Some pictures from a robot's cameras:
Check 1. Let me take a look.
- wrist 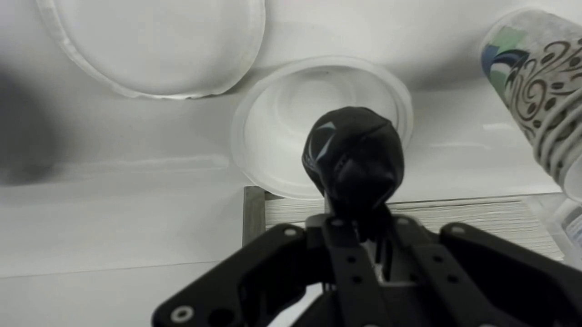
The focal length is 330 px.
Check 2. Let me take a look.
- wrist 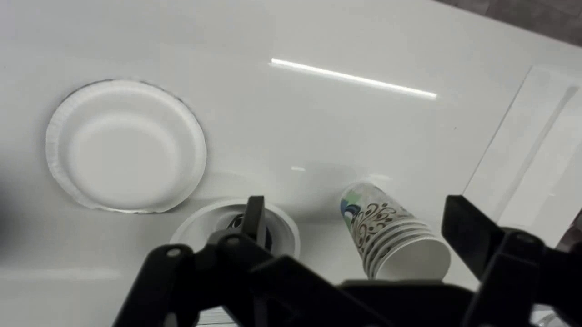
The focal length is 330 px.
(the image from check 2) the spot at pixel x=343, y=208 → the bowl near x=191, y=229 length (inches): 7.6
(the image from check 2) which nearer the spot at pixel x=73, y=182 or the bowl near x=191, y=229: spot at pixel x=73, y=182
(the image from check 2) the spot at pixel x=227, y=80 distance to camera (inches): 13.6
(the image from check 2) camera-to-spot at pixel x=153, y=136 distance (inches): 13.2
